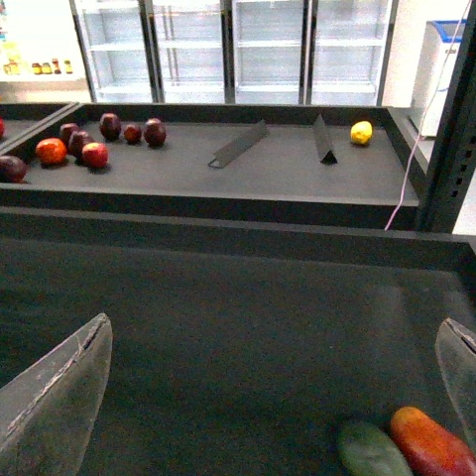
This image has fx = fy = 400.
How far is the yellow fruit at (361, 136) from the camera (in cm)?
140.8
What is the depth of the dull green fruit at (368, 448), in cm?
44.6
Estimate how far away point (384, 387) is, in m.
0.558
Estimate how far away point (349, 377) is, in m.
0.576
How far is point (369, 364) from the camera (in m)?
0.597
